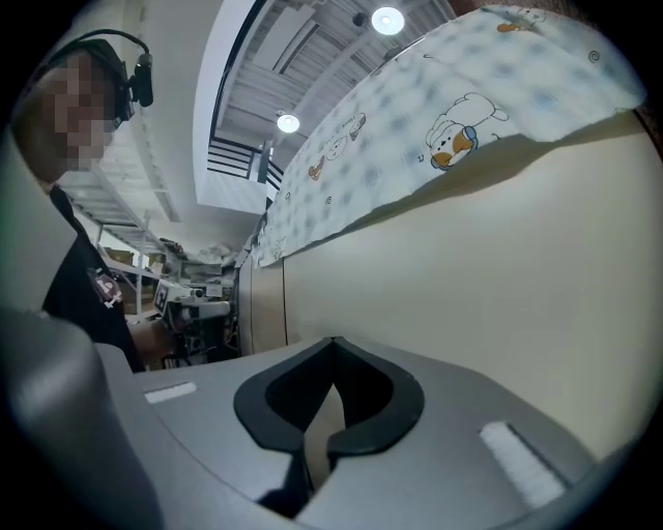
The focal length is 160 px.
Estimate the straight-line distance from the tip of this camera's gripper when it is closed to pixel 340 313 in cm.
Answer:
21.7

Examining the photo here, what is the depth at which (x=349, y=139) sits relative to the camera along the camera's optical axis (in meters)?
0.30

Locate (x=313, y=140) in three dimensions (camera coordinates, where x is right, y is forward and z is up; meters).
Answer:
(-0.067, 0.443, 0.414)

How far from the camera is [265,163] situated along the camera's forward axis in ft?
8.55

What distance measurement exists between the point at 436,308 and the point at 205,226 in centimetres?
332.8

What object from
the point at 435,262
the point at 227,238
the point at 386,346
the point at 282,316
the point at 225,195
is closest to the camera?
the point at 435,262

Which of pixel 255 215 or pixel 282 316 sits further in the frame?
pixel 255 215

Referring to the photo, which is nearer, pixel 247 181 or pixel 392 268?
pixel 392 268

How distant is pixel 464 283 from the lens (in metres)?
0.15

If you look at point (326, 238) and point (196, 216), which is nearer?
point (326, 238)

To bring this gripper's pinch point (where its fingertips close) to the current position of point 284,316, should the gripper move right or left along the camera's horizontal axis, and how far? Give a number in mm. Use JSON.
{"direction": "left", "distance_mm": 181}

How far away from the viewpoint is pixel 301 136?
346.7 cm

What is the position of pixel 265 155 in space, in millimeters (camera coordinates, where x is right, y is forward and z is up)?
(-1352, 2618, 2149)

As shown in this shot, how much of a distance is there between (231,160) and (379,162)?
3.20 m

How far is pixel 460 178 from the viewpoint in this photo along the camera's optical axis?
14.2cm

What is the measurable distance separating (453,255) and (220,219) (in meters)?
3.04

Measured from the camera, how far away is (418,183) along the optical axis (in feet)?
0.56

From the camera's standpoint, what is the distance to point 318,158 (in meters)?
0.41

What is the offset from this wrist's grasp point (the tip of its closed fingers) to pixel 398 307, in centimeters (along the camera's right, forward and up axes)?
(10.3, 10.9, -1.3)

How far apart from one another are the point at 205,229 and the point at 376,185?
3309 mm

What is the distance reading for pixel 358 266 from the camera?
0.28 meters

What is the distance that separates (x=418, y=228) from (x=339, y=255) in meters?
0.17

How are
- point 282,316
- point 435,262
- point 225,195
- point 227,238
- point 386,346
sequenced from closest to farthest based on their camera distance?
1. point 435,262
2. point 386,346
3. point 282,316
4. point 225,195
5. point 227,238

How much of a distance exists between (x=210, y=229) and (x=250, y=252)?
76.86 inches

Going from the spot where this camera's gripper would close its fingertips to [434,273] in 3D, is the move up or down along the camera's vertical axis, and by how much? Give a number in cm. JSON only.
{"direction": "up", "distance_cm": 4.0}

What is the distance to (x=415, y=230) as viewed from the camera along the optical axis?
0.20 m

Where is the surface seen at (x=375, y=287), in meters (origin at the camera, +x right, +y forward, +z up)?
(0.070, 0.252, -0.040)
